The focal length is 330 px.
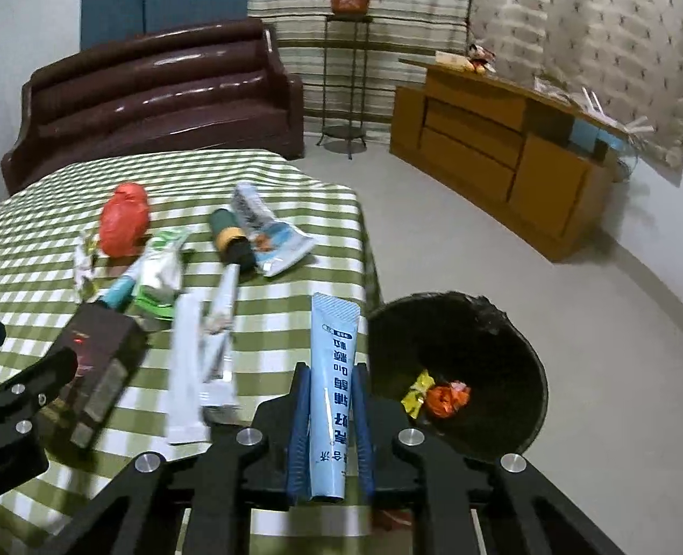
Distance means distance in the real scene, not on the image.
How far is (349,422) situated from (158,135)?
1836 mm

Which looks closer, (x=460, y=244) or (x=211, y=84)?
(x=460, y=244)

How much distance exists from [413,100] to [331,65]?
2.003 feet

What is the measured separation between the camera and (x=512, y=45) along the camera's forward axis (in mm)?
1410

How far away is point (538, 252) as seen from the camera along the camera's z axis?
131.0 centimetres

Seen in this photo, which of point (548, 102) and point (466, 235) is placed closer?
point (548, 102)

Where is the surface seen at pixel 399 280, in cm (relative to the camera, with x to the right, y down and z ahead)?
(19.7, 1.1, 111.5)

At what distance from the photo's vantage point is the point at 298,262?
9.01 inches

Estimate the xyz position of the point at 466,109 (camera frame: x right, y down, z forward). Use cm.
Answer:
(60.2, -81.2, 137.2)

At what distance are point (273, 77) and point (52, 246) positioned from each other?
198.2cm

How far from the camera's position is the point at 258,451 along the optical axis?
0.071m

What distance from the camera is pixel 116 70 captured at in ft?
4.769

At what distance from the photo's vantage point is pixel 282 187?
34.1 centimetres

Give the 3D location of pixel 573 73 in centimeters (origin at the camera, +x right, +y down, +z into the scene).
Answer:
(118.1, -105.6, 113.8)

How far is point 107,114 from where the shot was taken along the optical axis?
1.472 meters

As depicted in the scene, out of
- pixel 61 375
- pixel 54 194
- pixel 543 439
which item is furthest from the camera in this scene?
pixel 543 439

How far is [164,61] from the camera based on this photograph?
1.588 metres

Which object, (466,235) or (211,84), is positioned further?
(211,84)

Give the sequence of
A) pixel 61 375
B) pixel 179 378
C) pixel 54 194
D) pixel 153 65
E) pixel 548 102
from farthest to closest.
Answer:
pixel 153 65, pixel 548 102, pixel 54 194, pixel 179 378, pixel 61 375

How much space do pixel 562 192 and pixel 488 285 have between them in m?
0.523

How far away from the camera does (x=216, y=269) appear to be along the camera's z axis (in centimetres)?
23.0

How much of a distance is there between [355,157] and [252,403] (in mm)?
2009

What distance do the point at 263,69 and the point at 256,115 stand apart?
0.585 meters
